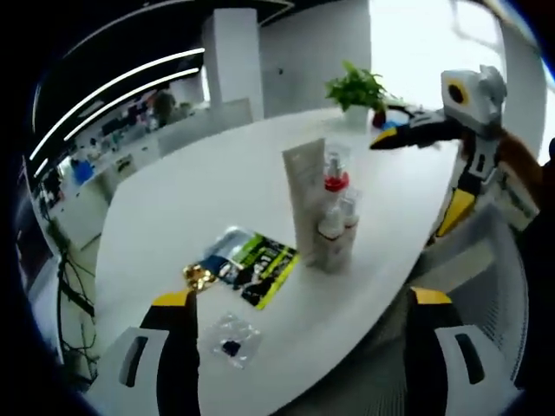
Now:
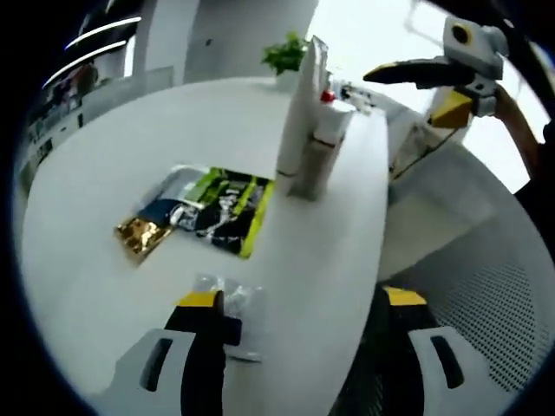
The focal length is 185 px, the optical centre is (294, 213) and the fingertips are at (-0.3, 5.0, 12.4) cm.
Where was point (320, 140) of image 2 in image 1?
[323, 235]
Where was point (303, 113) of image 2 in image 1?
[304, 212]
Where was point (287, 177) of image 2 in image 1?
[305, 254]
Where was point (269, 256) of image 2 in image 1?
[275, 312]
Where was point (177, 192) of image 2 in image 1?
[227, 252]
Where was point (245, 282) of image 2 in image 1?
[254, 325]
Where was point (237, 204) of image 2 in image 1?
[265, 270]
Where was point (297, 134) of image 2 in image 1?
[304, 229]
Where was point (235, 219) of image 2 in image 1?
[260, 282]
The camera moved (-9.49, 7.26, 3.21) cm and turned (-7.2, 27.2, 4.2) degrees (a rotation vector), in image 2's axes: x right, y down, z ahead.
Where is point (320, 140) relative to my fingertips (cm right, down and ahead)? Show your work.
In image 1: (323, 235)
Lens distortion: small
Without the rotation = (323, 235) rotated by (7.2, -27.2, -4.2) degrees = (234, 213)
Disparity in x = 234 - 320 = -86 px
Pixels from centre = 234 - 294 = -60 px
Depth = (focal length × move right - pixels from centre × move ahead) / disparity = (185 × (-9.49) - (-60) × 3.21) / (-86) = (-1755.65 - (-192.6)) / (-86) = -1563.05 / (-86) = 18.2 cm
Right of the camera ≈ 2.7 cm
Down from the camera ≈ -7.6 cm
Offset = (right, down, depth) - fingertips = (2.7, -7.6, 18.2) - (-0.3, 5.0, 12.4) = (3.0, -12.6, 5.8) cm
If I closed now, would that point be between the fingertips? no
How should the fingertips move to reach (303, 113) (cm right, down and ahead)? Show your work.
In image 1: (304, 212)
Lens distortion: noticeable, but triangulation still works here
Without the rotation = (304, 212) rotated by (7.2, -27.2, -4.2) degrees = (210, 190)
Disparity in x = 210 - 303 = -93 px
Pixels from centre = 210 - 294 = -84 px
Depth = (focal length × move right - pixels from centre × move ahead) / disparity = (185 × (-9.49) - (-84) × 3.21) / (-93) = (-1755.65 - (-269.64)) / (-93) = -1486.01 / (-93) = 16.0 cm
Right of the camera ≈ 0.9 cm
Down from the camera ≈ -9.7 cm
Offset = (right, down, depth) - fingertips = (0.9, -9.7, 16.0) - (-0.3, 5.0, 12.4) = (1.2, -14.7, 3.6) cm
If I closed now, would that point be between the fingertips? no
